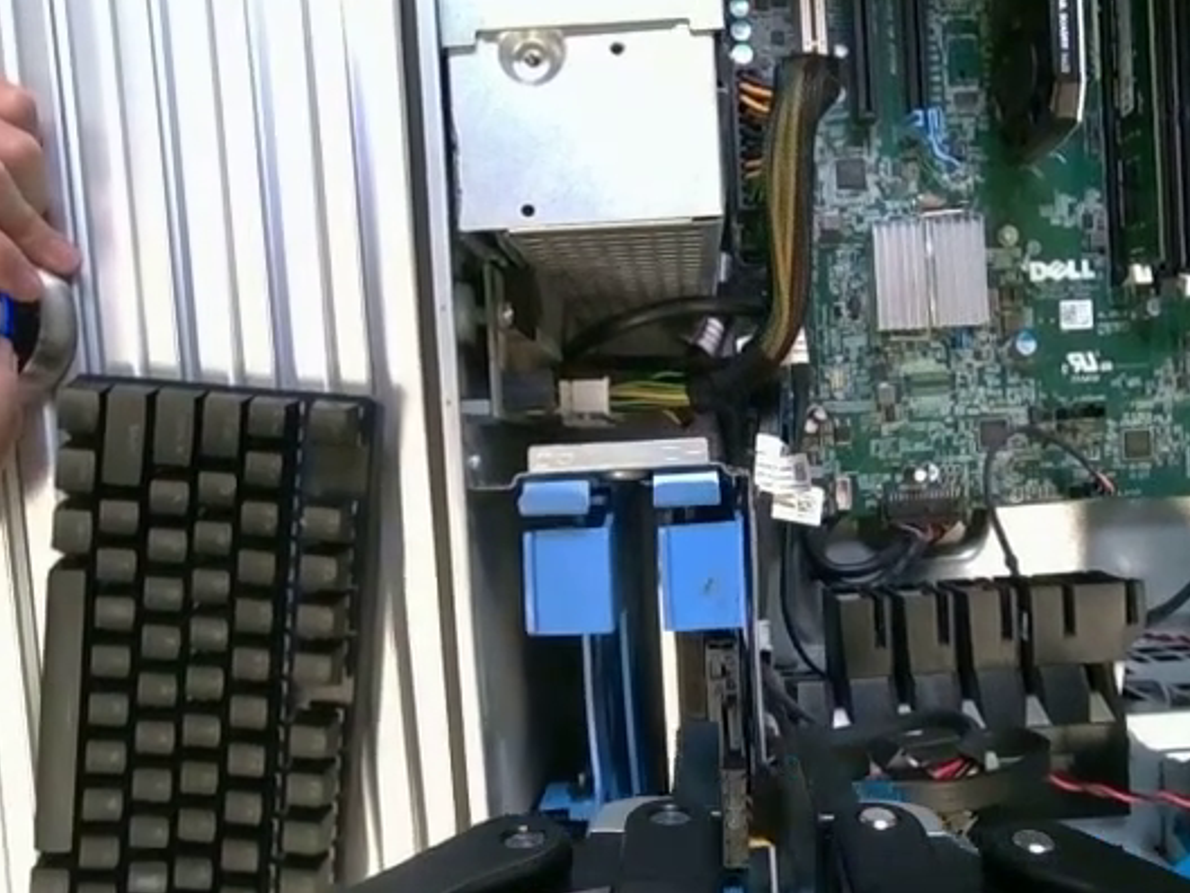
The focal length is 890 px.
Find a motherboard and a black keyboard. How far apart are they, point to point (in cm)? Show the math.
Motherboard: at (1112, 222), depth: about 35.3 cm
Black keyboard: at (210, 519), depth: about 34.6 cm
Offset in the image plane: about 37.7 cm
Depth offset = 35.3 - 34.6 = 0.7 cm
Total distance = sqrt(offset in the image plane^2 + depth offset^2) = sqrt(37.7^2 + 0.7^2) = 37.7 cm
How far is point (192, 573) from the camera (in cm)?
34.9
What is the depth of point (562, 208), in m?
0.209
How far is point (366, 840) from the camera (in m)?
0.381
